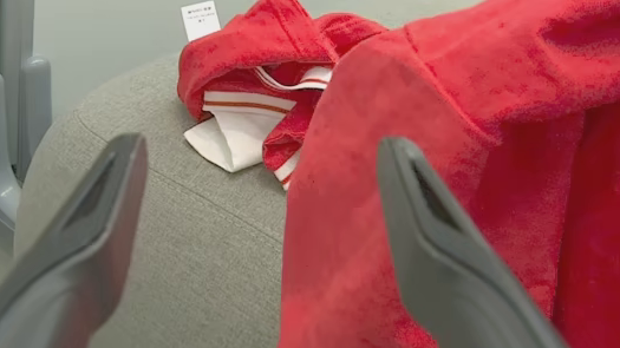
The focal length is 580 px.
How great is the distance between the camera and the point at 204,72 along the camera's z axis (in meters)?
0.411

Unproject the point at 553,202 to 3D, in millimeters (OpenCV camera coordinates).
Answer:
(66, 8, 165)

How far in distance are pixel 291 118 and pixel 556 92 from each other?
28.2 centimetres

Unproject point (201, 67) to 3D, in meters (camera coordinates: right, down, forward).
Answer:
(-0.080, -0.078, 0.416)

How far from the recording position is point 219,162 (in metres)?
0.425

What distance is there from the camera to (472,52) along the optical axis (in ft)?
0.482

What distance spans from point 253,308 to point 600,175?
26.5cm

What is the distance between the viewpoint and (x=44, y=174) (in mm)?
472

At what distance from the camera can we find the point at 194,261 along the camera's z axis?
403 millimetres

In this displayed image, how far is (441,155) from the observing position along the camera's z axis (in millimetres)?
147

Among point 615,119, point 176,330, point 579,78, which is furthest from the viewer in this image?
point 176,330

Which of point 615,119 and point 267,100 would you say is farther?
point 267,100

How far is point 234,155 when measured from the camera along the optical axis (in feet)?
1.369

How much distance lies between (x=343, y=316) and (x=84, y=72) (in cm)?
76.7

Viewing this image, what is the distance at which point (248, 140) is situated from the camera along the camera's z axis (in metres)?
0.426

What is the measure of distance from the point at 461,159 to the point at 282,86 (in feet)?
0.918

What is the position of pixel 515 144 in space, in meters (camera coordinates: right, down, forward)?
(0.054, -0.008, 0.159)

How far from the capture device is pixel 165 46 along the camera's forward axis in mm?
952

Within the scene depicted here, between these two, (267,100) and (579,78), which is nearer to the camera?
(579,78)

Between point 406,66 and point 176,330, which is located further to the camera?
point 176,330

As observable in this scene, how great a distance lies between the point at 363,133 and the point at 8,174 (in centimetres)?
71.0

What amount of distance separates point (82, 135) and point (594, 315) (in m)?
0.404

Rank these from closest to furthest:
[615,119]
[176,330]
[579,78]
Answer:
[579,78] < [615,119] < [176,330]
